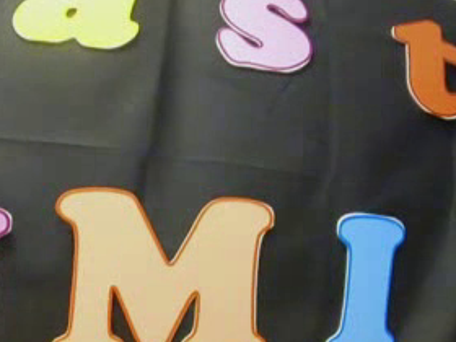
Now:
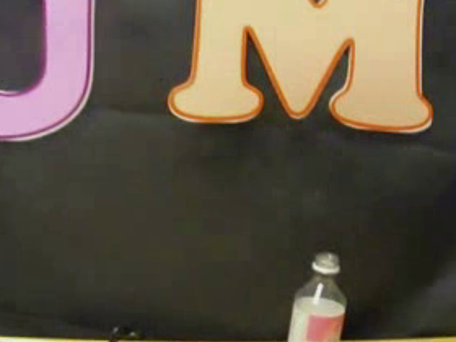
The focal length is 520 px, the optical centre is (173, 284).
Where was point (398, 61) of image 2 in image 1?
[237, 305]
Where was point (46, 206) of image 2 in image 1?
out of view
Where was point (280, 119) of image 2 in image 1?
out of view
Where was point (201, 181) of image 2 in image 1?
out of view
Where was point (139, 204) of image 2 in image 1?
out of view
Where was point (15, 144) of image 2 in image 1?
out of view
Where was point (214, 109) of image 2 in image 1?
out of view
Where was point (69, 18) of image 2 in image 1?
out of view
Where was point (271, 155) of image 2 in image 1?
out of view
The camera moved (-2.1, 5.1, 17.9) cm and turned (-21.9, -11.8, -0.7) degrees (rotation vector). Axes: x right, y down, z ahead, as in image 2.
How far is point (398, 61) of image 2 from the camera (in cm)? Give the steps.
Same point in image 1: (237, 305)
Lens distortion: too large to triangulate
Depth by eye ≈ 55.1 cm
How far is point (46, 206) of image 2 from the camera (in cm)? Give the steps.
Same point in image 1: out of view, so can't triangulate
Depth by eye ≈ 69.8 cm
